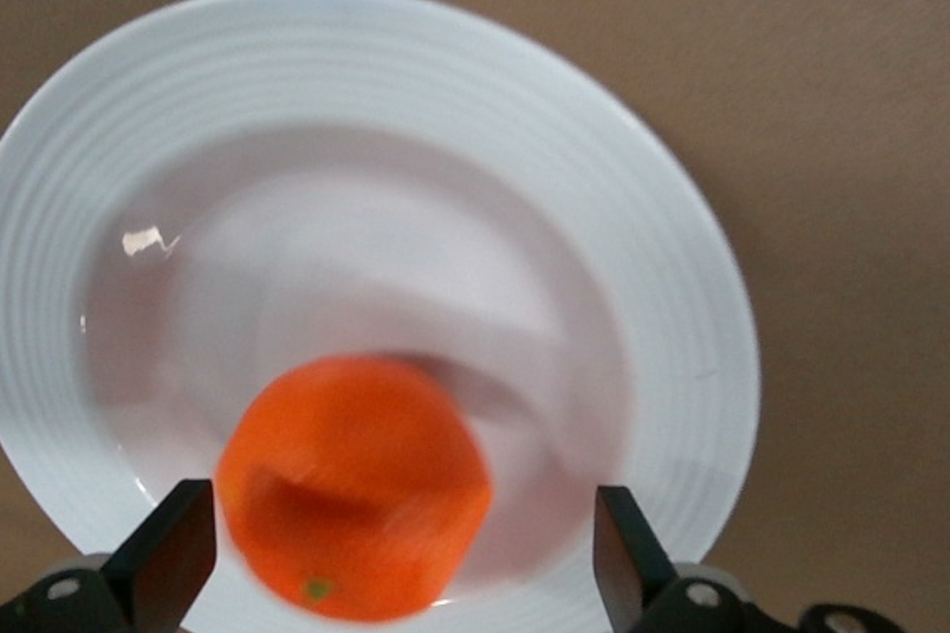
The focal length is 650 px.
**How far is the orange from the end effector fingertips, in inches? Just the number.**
0.9

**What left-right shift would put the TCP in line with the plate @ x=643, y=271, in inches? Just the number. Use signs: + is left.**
-2.2

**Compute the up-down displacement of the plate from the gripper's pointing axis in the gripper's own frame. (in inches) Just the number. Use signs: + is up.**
+2.5

